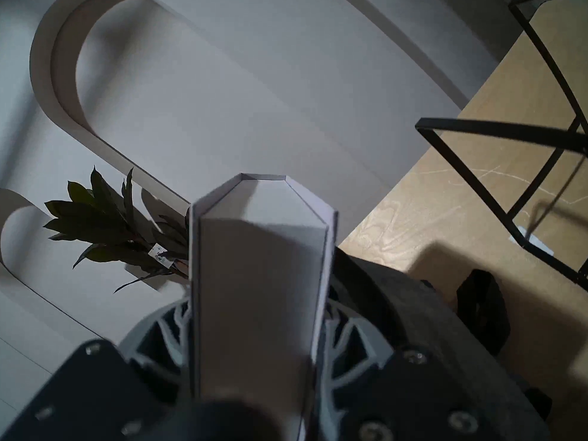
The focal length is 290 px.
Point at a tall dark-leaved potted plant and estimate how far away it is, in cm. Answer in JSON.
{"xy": [98, 215], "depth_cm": 126.6}
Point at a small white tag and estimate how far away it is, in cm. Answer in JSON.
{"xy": [158, 248], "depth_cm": 142.1}
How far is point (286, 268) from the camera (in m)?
0.09
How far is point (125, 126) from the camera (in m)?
1.57
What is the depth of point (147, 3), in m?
1.35
